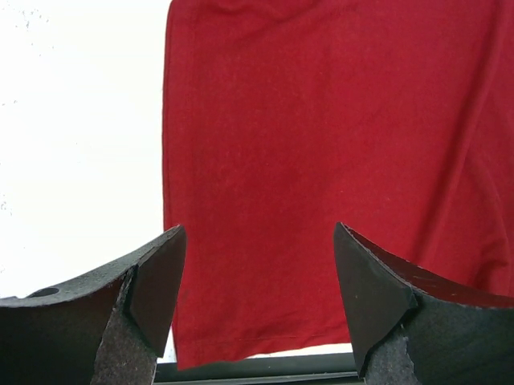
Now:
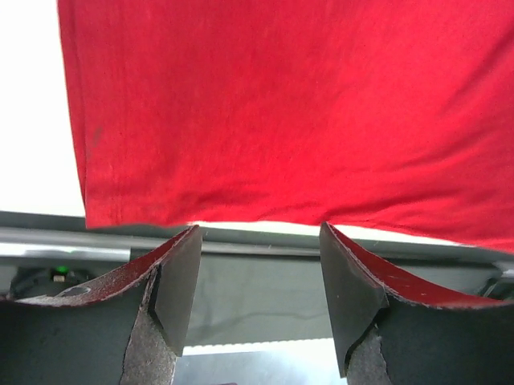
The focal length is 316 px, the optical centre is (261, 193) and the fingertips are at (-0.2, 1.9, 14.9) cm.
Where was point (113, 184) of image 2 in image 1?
[195, 330]
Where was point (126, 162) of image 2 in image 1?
[203, 312]
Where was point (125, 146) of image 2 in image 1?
[202, 300]
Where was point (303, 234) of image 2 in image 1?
[347, 353]
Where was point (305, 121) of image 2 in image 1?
[322, 260]
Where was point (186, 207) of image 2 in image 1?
[248, 341]
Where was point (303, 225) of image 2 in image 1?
[343, 344]
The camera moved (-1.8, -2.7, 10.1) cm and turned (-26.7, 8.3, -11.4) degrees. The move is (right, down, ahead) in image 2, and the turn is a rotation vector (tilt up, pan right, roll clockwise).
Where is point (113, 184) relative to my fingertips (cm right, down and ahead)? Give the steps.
In image 1: (195, 330)
Lens distortion: small
Without the rotation = (195, 330) rotated by (26.7, -8.3, 11.4) degrees = (141, 159)
Disparity in x = 141 - 113 = 28 px
Pixels from centre = 141 - 261 = -120 px
Depth = (focal length * move right - pixels from centre * move ahead) / disparity = (316 * (-1.8) - (-120) * 10.1) / 28 = (-568.8 - (-1212)) / 28 = 643.2 / 28 = 23.0 cm
Right of the camera = (x - centre x) * depth / focal length = (113 - 261) * 23.0 / 316 = -10.8 cm
Down from the camera = (y - centre y) * depth / focal length = (184 - 193) * 23.0 / 316 = -0.7 cm
From the fingertips = (right, down, depth) - fingertips = (-10.8, -0.7, 23.0) - (-0.2, 1.9, 14.9) = (-10.6, -2.6, 8.1) cm
Would closing now pinch that exact spot? no
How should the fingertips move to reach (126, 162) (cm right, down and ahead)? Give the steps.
In image 1: (203, 312)
Lens distortion: small
Without the rotation = (203, 312) rotated by (26.7, -8.3, 11.4) degrees = (150, 144)
Disparity in x = 150 - 126 = 24 px
Pixels from centre = 150 - 261 = -111 px
Depth = (focal length * move right - pixels from centre * move ahead) / disparity = (316 * (-1.8) - (-111) * 10.1) / 24 = (-568.8 - (-1121.1)) / 24 = 552.3 / 24 = 23.0 cm
Right of the camera = (x - centre x) * depth / focal length = (126 - 261) * 23.0 / 316 = -9.8 cm
Down from the camera = (y - centre y) * depth / focal length = (162 - 193) * 23.0 / 316 = -2.3 cm
From the fingertips = (right, down, depth) - fingertips = (-9.8, -2.3, 23.0) - (-0.2, 1.9, 14.9) = (-9.6, -4.2, 8.1) cm
Would closing now pinch that exact spot? no
